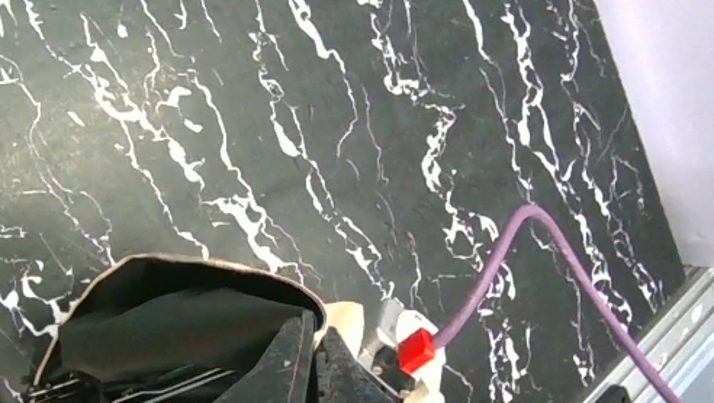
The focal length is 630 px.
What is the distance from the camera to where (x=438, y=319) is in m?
0.49

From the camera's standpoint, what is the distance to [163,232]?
379 mm

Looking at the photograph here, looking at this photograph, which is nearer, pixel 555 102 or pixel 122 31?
pixel 122 31

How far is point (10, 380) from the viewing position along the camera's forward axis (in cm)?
33.0

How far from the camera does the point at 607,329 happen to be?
604 mm

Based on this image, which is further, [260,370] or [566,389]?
[566,389]

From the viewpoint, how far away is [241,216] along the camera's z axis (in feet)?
1.34

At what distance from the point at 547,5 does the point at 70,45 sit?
398 mm

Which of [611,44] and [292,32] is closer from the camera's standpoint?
[292,32]

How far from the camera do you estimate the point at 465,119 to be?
0.51m

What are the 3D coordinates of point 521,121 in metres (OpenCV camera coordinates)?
(0.138, -0.067, 0.546)

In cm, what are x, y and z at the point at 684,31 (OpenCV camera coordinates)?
(29.1, -15.1, 58.6)

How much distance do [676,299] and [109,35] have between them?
0.60 metres

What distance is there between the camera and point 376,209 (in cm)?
46.4

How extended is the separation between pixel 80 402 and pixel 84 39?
0.672 ft

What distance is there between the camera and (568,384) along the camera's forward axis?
0.57 m

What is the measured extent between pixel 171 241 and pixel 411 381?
0.560 feet

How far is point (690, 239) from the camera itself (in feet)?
2.21

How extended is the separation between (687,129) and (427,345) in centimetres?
45.6

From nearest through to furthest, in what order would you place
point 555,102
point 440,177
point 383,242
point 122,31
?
point 122,31 → point 383,242 → point 440,177 → point 555,102

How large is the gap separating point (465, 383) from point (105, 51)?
362 mm

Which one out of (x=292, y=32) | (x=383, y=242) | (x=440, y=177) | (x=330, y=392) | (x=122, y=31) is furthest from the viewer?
(x=440, y=177)

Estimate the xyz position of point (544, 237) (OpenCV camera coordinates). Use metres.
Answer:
(0.164, 0.032, 0.559)
